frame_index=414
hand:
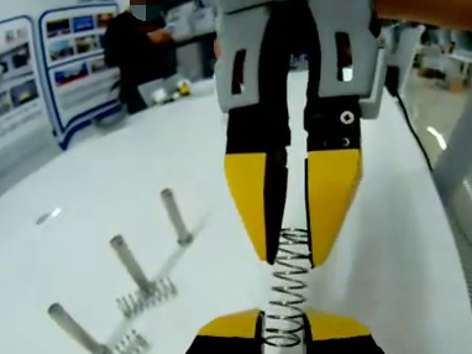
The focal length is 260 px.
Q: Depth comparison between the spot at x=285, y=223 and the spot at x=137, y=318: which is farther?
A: spot at x=285, y=223
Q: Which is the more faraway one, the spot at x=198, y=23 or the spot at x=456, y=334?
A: spot at x=198, y=23
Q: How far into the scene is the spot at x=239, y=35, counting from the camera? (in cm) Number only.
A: 12.1
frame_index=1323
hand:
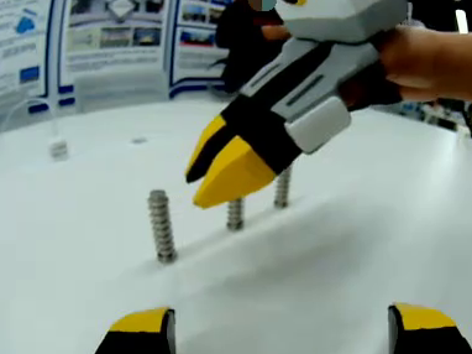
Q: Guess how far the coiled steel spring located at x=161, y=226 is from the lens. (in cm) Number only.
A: 18.8
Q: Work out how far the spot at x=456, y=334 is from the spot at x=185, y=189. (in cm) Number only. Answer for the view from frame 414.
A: 34.6
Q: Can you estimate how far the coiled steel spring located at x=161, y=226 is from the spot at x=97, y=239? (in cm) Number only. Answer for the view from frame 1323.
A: 8.4
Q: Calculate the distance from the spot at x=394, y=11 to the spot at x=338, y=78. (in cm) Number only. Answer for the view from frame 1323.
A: 5.9
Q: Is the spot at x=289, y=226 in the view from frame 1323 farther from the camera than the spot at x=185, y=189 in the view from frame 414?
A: No.
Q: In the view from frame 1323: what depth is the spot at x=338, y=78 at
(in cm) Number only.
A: 11.9
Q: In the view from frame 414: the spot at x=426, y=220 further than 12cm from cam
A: Yes.
